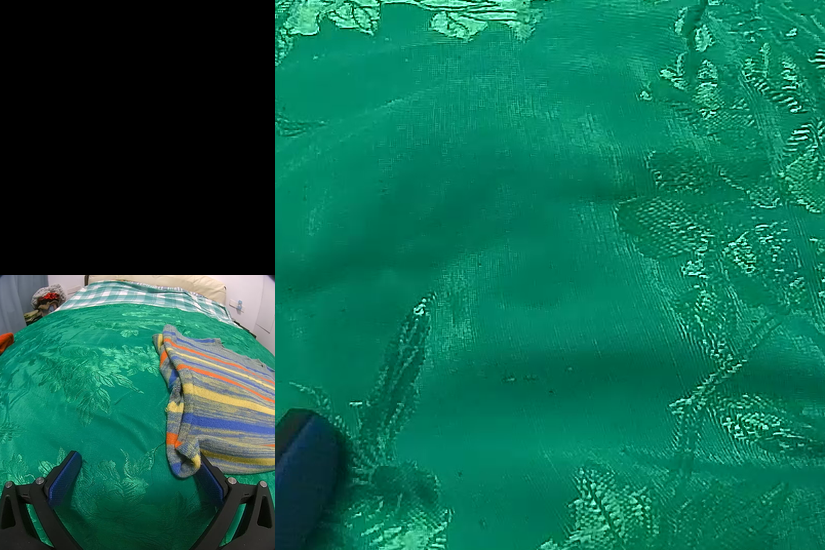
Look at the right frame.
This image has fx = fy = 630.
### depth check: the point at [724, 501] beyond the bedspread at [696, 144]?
no

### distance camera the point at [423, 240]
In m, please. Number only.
0.112

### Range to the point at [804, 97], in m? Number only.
0.124

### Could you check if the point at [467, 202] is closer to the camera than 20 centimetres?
yes

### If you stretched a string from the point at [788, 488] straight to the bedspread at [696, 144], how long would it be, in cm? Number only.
6.6

